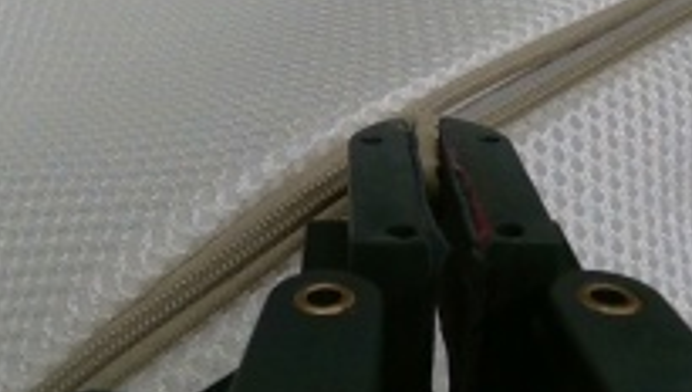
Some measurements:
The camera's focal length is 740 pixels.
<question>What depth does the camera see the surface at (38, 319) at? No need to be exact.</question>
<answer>approximately 13 centimeters</answer>
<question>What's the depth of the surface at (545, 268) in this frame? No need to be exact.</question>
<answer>approximately 8 centimeters</answer>
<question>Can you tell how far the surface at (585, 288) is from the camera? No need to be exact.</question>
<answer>approximately 7 centimeters</answer>
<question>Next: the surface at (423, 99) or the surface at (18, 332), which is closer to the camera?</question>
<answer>the surface at (18, 332)</answer>
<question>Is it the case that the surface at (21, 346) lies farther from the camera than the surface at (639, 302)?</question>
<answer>yes</answer>
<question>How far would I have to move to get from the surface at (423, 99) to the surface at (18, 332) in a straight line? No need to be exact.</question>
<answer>approximately 10 centimeters</answer>
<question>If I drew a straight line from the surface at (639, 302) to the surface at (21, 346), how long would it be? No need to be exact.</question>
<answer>approximately 10 centimeters</answer>
